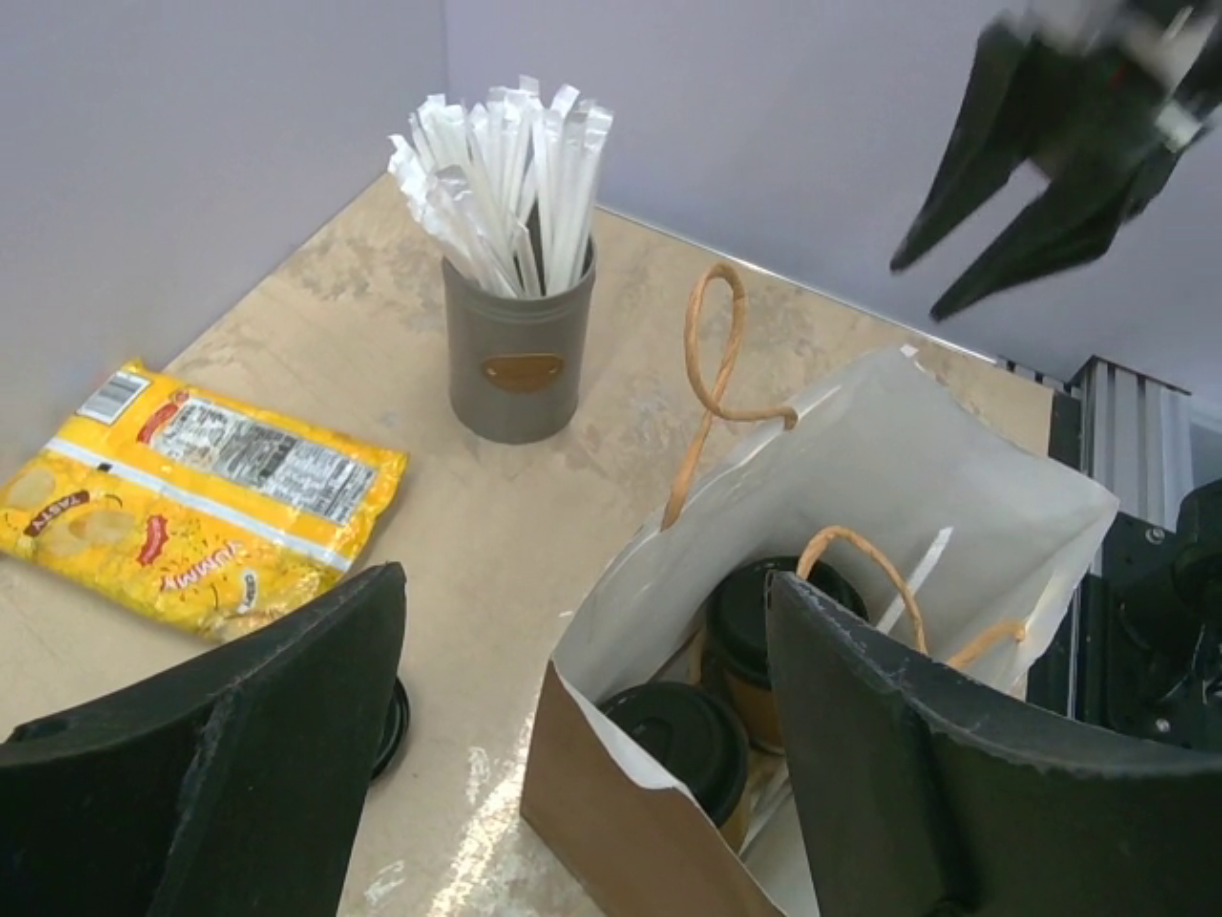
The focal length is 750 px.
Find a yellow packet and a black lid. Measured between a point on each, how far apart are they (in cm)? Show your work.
Yellow packet: pixel (210, 511), depth: about 49.5 cm
Black lid: pixel (680, 725), depth: about 36.6 cm
Offset across the image: about 31.9 cm
Depth offset = 49.5 - 36.6 = 12.9 cm
Distance = sqrt(offset across the image^2 + depth offset^2) = sqrt(31.9^2 + 12.9^2) = 34.4 cm
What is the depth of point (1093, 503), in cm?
29.3
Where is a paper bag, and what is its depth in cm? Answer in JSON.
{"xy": [990, 526], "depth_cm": 33.1}
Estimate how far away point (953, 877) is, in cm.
6.8
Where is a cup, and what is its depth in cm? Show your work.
Position in the image: (516, 348)
Opposite edges: (448, 350), (584, 342)
Size in pixels = sqrt((584 - 448)^2 + (350 - 342)^2) = 136 px
Physical size: about 9.9 cm
Distance = focal length * physical size / size in pixels = 750 * 9.9 / 136 = 54.6 cm
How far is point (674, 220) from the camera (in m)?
0.817
